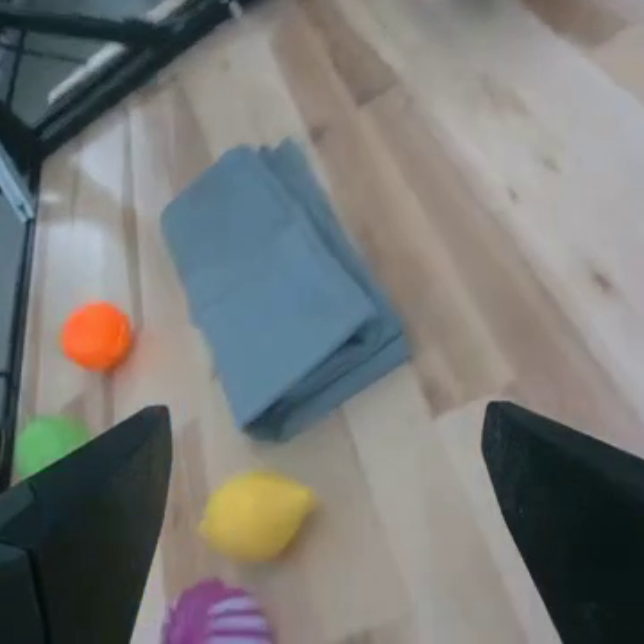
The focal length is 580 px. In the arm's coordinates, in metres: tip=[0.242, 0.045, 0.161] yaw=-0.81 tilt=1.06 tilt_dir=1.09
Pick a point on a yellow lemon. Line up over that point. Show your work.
Yellow lemon: at (258, 508)
Going straight down, the gripper lands at: (519, 589)
Offset right in the image ≈ -0.107 m
Offset up in the image ≈ 0.040 m
Image right, in the arm's axes = (cos(yaw), sin(yaw)) = (cos(-0.81), sin(-0.81)) = (0.689, -0.724)
Image up, in the arm's axes = (-sin(yaw), cos(yaw)) = (0.724, 0.689)
Move = offset right × image right + offset up × image up = -0.107 × (0.689, -0.724) + 0.040 × (0.724, 0.689) = (-0.045, 0.105) m
Target = tip + move = (0.242, 0.045) + (-0.045, 0.105) = (0.197, 0.150) m
Distance to move = √((-0.045)² + 0.105²) = 0.114 m
Lined up already (within 0.02 m)? 0.114 ≥ 0.02, so no
